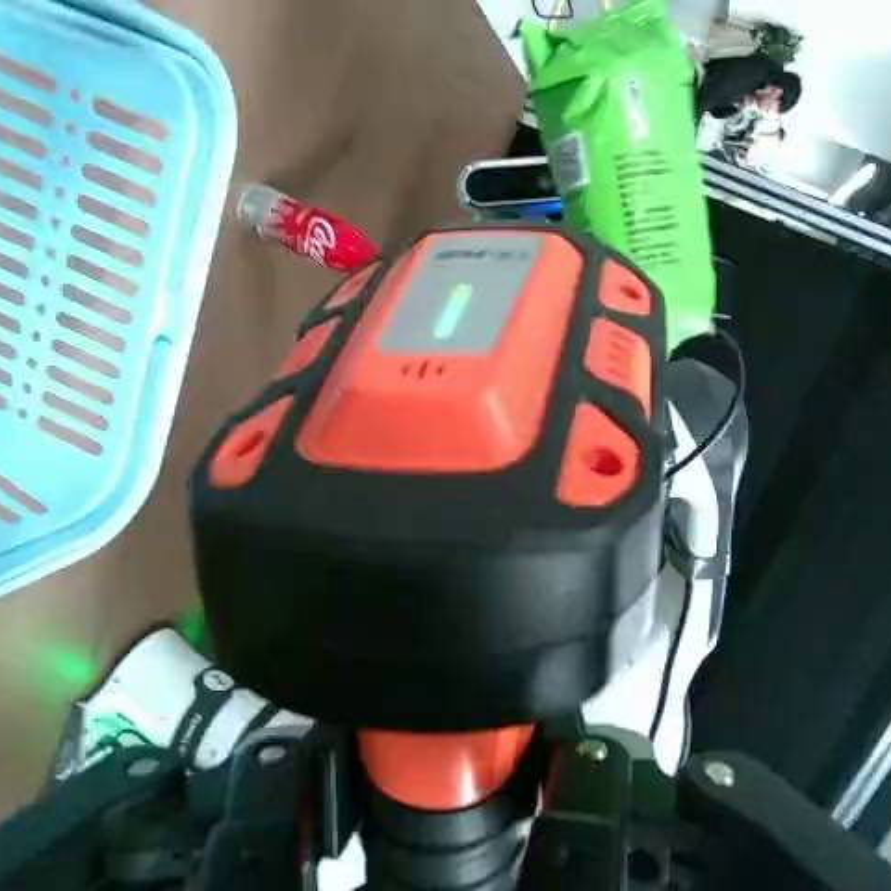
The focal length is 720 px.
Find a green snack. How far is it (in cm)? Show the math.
Position in the image: (609, 78)
Opposite edges: (560, 191), (697, 165)
Span in pixels = sqrt((697 - 560)**2 + (191 - 165)**2) = 139 px
Physical span ~ 6.4 cm
Distance from the camera = focal length * physical span / span in pixels = 720 * 6.4 / 139 = 33.2 cm
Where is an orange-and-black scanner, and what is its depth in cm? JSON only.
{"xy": [429, 511], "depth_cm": 8.3}
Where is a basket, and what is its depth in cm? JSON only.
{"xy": [75, 125], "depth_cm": 42.4}
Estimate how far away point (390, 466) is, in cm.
8.9
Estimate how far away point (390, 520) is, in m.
0.08
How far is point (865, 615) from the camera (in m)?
1.34
